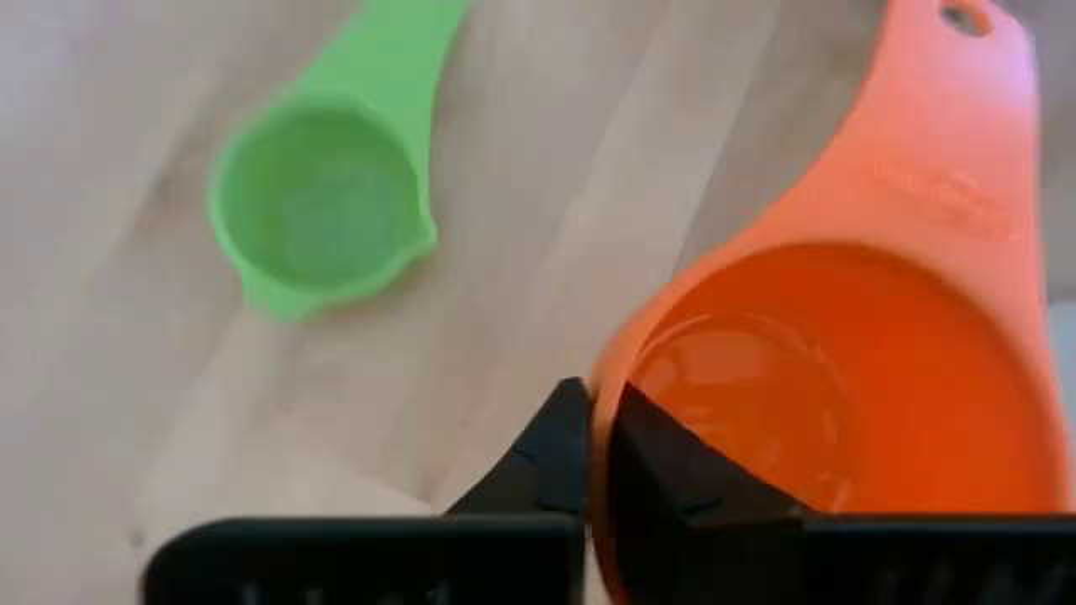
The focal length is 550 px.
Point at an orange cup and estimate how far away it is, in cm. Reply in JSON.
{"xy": [838, 350], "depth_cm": 11.8}
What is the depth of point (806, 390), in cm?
12.2
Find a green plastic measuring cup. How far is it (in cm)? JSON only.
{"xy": [320, 187], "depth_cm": 19.6}
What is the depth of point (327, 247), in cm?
19.4
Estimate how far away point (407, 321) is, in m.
0.20
